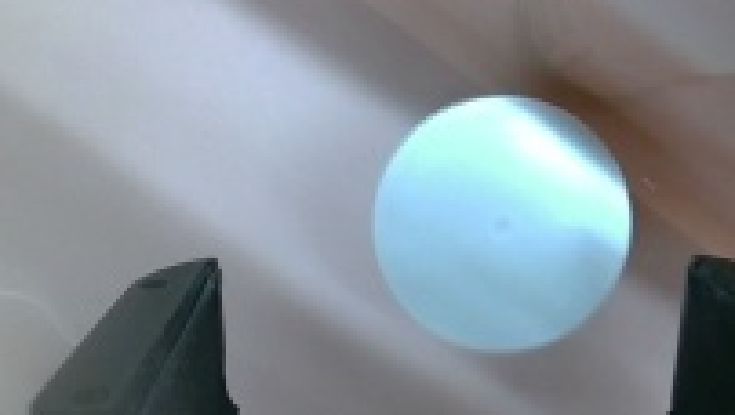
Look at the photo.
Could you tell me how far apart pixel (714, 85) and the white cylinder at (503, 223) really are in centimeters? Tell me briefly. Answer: I'd say 8.1 centimetres.
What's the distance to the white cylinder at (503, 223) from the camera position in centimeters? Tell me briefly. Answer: About 12.3 centimetres from the camera.
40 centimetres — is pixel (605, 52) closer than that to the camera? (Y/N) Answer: Y
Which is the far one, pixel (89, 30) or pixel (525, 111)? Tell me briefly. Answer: Pixel (89, 30).
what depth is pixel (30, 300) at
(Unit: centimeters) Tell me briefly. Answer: I'd estimate 18.4 centimetres.
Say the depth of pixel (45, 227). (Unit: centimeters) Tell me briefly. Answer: Maybe 18.3 centimetres.
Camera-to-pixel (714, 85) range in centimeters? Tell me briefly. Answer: Close to 17.4 centimetres.
